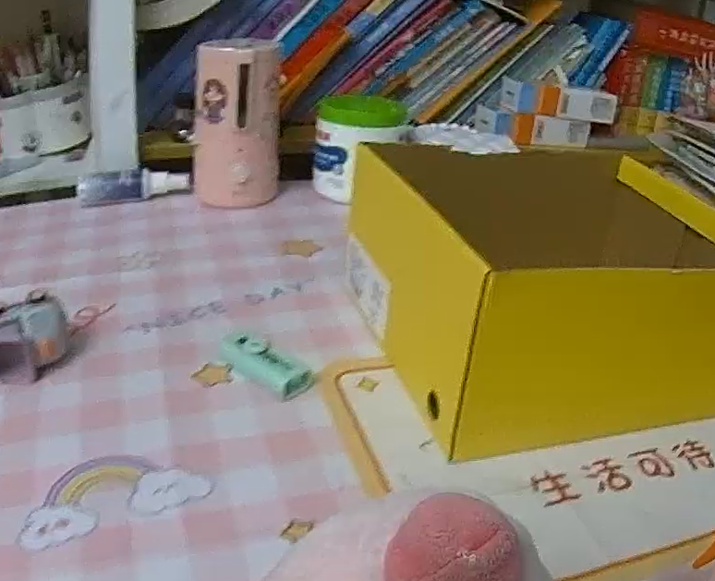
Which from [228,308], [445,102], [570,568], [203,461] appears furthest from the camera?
[445,102]

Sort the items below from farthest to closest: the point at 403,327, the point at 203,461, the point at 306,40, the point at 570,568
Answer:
the point at 306,40
the point at 403,327
the point at 203,461
the point at 570,568

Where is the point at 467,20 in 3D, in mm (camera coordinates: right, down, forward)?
(129, -347, 822)

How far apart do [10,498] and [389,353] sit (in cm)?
25.4

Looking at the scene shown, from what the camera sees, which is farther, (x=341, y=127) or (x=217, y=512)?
(x=341, y=127)

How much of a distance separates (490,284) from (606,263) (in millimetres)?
323

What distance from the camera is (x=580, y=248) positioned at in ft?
1.936

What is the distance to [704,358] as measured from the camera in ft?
1.279

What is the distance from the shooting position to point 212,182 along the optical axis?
26.58 inches

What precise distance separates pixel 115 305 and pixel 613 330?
35.5cm

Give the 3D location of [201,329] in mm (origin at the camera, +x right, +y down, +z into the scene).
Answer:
(-110, 25, 480)

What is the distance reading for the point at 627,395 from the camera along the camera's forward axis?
38.4 centimetres

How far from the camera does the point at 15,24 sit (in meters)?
0.842

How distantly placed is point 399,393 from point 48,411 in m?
0.219

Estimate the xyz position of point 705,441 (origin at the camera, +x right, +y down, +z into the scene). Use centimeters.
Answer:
(22.8, 9.2, 40.5)

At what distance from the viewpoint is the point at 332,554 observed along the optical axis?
116mm

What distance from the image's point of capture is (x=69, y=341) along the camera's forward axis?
460 millimetres

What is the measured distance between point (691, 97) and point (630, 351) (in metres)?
0.715

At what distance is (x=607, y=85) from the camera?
0.911 m

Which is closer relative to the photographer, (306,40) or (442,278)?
(442,278)

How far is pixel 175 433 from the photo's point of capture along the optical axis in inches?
14.92

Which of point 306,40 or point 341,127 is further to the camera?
point 306,40

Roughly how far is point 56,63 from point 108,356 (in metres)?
0.567
